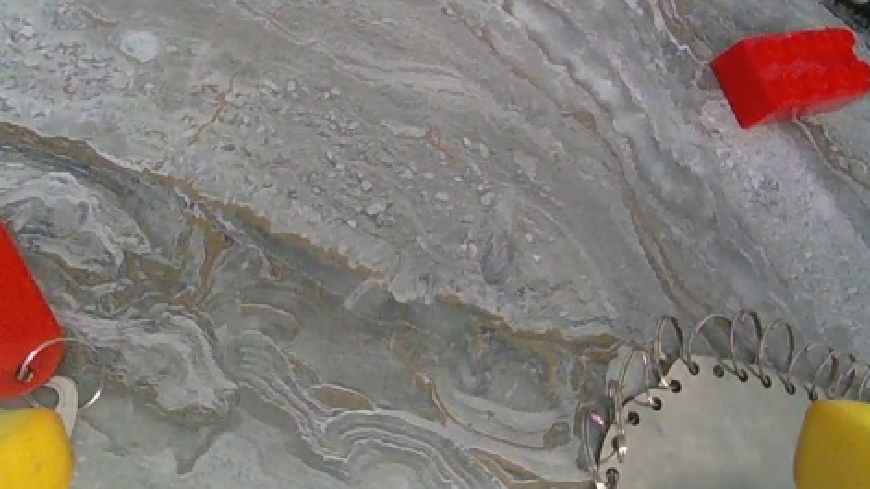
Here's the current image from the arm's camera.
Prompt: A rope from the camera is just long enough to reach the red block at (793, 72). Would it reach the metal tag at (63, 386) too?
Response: yes

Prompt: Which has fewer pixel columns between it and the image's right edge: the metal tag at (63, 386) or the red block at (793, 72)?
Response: the red block

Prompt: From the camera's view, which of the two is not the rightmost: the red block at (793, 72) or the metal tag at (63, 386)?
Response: the metal tag

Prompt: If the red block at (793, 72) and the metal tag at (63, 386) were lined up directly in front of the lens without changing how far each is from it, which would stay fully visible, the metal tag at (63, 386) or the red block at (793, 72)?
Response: the metal tag

